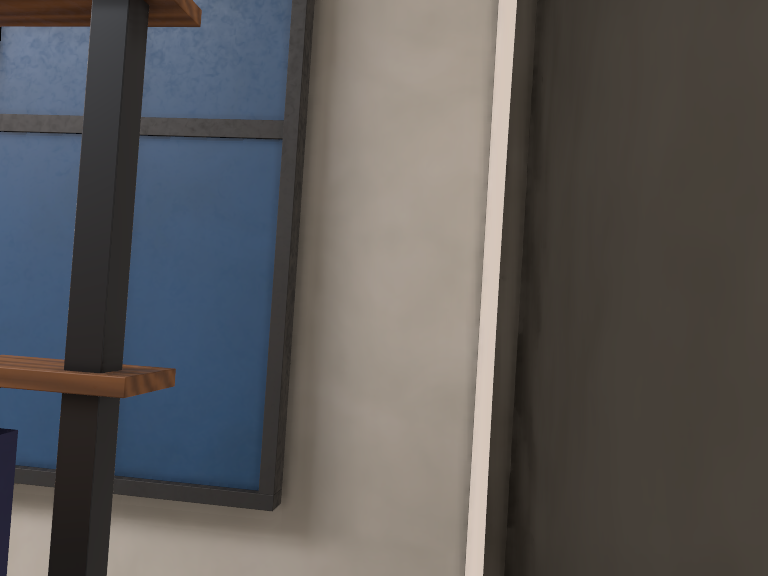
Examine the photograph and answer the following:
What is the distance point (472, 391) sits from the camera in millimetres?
2138

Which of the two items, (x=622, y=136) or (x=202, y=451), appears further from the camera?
(x=202, y=451)

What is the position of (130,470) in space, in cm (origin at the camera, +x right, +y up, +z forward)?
(-82.4, -59.3, 219.4)

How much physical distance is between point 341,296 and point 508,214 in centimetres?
63.2

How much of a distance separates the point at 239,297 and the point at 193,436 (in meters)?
0.47

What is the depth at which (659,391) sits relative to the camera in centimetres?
48.4

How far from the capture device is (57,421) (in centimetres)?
223.7

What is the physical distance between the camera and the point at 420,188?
2.19 m

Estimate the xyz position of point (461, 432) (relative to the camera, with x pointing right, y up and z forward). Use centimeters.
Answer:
(24.6, -45.8, 213.8)

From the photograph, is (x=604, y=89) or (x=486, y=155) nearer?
(x=604, y=89)

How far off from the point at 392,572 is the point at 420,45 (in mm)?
1703

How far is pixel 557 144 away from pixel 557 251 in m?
0.24

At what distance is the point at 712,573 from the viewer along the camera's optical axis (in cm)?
36.0

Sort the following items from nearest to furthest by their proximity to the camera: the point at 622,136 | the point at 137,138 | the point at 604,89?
the point at 622,136, the point at 604,89, the point at 137,138

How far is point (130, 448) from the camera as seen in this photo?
7.209 feet

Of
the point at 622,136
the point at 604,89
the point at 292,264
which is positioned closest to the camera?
the point at 622,136

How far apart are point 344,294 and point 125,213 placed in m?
1.22

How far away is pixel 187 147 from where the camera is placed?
2210 mm

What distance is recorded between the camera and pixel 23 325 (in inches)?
89.28

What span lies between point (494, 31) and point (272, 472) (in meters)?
1.57

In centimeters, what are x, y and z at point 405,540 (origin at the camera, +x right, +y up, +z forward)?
(6.8, -80.4, 215.0)

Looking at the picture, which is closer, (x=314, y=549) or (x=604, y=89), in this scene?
(x=604, y=89)

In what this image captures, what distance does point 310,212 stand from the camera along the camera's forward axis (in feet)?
7.33
